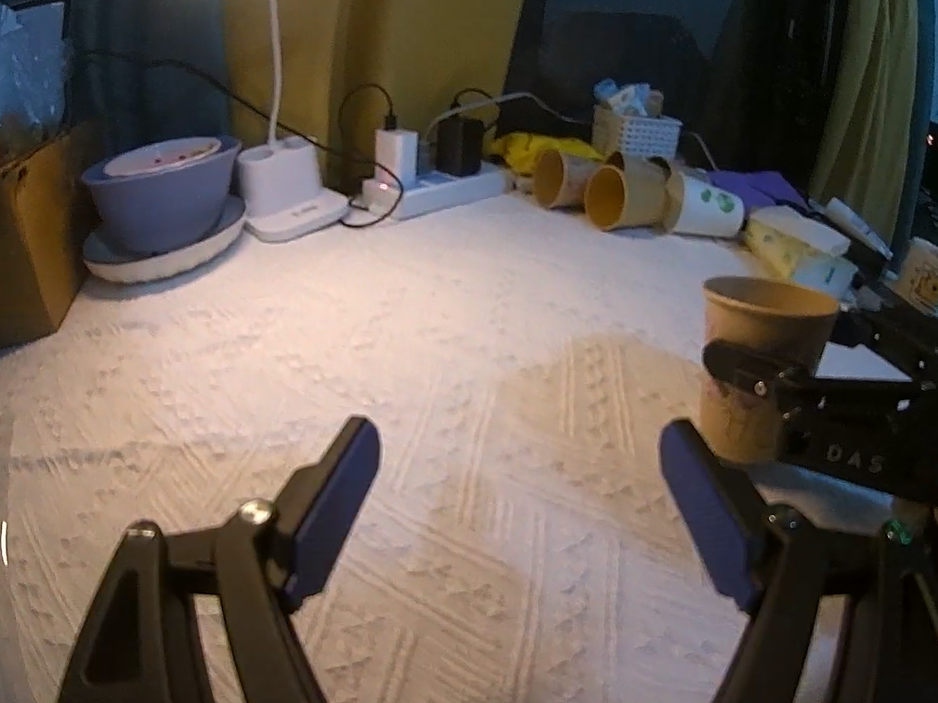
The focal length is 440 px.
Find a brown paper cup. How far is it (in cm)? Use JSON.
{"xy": [562, 176], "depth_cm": 48.8}
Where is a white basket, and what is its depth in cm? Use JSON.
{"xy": [637, 136], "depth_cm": 53.1}
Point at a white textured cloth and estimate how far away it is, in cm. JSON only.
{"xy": [518, 614], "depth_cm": 13.5}
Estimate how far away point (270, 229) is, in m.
0.36
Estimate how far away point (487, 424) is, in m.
0.22
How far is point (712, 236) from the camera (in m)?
0.47
